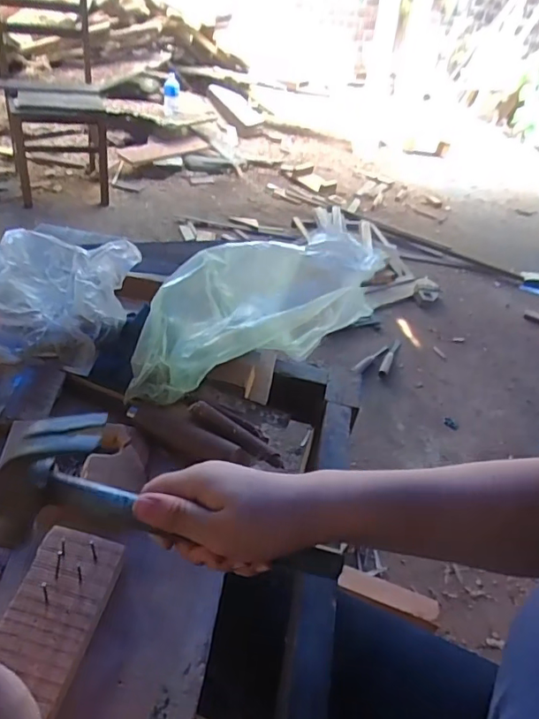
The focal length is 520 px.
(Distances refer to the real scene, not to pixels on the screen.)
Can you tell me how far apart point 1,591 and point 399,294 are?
7.333 ft

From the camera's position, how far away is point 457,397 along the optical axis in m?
1.89

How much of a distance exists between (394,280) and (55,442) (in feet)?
7.71

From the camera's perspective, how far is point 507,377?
2077 mm

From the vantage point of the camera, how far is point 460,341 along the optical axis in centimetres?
224.1

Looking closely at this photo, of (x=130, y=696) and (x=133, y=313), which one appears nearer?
(x=130, y=696)

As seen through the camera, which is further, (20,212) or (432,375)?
(20,212)

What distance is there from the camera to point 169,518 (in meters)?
0.32

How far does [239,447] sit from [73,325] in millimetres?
248

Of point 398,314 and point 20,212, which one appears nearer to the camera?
point 398,314

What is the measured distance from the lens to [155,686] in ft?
1.28

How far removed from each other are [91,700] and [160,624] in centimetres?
7.4

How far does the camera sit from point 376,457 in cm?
155.6

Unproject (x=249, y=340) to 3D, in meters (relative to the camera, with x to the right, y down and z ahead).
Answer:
(-0.022, -0.021, 0.575)

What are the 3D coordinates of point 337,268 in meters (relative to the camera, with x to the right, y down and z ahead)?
(0.082, -0.111, 0.645)

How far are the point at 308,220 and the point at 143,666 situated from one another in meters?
2.60

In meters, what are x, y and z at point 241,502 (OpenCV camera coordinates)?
(-0.017, 0.088, 0.319)

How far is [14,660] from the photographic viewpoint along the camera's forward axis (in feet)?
1.20

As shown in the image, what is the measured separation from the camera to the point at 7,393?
0.57 metres

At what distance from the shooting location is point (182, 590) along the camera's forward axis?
451mm

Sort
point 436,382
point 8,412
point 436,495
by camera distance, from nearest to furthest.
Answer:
point 436,495 < point 8,412 < point 436,382

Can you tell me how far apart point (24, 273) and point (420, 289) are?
2.16m

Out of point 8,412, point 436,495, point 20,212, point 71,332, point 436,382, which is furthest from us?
point 20,212
